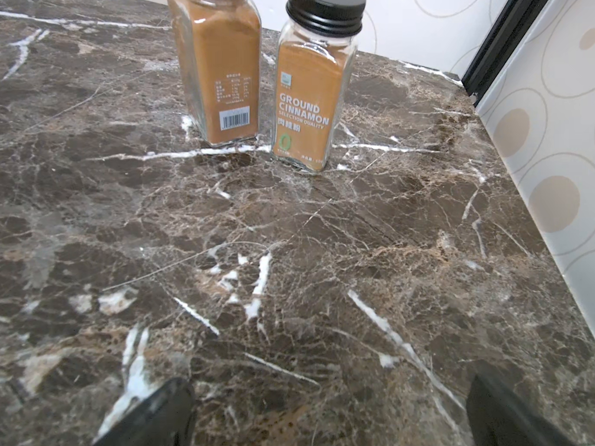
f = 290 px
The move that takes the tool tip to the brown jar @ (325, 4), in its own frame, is 5 mm to the left, 115 mm up and 113 mm forward.
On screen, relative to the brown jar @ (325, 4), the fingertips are lower.
